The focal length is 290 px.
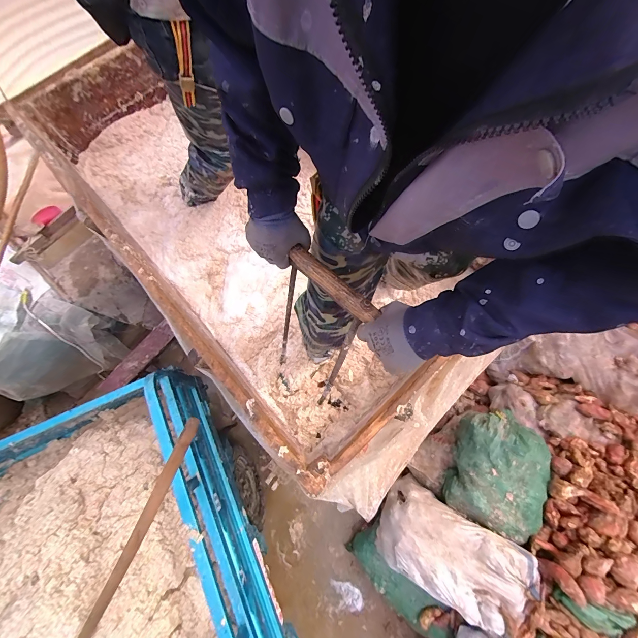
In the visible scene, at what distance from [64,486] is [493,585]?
6.372 feet

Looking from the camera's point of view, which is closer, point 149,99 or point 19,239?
point 149,99

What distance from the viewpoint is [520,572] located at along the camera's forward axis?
133.7 centimetres

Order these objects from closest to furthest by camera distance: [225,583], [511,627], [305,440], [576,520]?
[305,440]
[225,583]
[511,627]
[576,520]

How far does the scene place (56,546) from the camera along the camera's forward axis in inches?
43.12

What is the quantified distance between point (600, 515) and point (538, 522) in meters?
0.286

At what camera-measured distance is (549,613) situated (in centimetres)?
131.3

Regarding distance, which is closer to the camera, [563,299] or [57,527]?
[563,299]

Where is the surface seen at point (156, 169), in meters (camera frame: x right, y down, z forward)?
(-0.713, -0.655, 1.287)

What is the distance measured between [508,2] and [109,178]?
154.3 centimetres

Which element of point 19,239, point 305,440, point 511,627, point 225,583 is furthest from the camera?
point 19,239

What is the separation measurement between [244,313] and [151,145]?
897 millimetres

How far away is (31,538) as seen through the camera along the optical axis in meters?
1.152

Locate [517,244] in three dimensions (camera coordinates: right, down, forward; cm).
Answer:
(16.3, -6.2, 24.1)

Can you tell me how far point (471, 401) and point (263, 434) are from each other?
69.56 inches

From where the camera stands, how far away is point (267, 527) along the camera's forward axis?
1996mm

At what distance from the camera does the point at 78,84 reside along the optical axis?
1191 mm

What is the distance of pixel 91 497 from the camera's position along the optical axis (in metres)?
1.169

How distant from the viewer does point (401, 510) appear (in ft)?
5.199

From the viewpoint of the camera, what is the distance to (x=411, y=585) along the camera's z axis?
1638 mm

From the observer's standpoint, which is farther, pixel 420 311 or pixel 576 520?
pixel 576 520

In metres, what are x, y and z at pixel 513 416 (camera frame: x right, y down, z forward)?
(1.131, 0.569, 1.705)

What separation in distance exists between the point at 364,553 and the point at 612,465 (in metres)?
1.453
